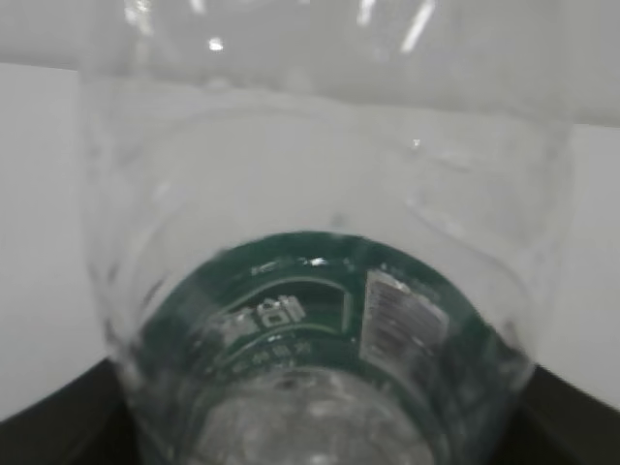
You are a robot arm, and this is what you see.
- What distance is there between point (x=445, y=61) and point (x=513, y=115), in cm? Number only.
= 6.1
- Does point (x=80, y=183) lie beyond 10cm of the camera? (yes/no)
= Yes.
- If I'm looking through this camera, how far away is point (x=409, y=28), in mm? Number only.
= 328
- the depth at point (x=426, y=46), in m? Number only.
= 0.332
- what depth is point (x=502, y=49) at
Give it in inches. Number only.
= 12.8
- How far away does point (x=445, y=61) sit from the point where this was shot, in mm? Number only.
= 336
